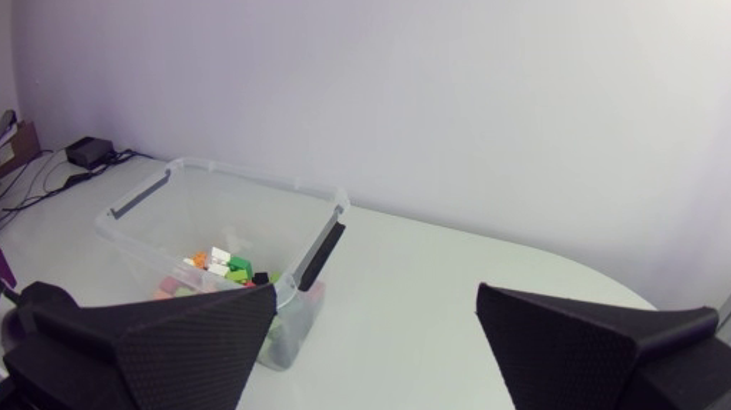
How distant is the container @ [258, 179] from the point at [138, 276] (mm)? approximately 215 millimeters
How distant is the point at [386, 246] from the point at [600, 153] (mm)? approximately 428 millimeters
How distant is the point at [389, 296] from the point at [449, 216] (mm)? approximately 238 millimeters
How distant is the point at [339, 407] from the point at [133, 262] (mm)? approximately 303 millimeters
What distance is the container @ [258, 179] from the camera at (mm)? approximately 408 millimeters
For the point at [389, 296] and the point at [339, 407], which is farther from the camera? the point at [389, 296]
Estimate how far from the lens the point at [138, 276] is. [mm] approximately 347 millimeters
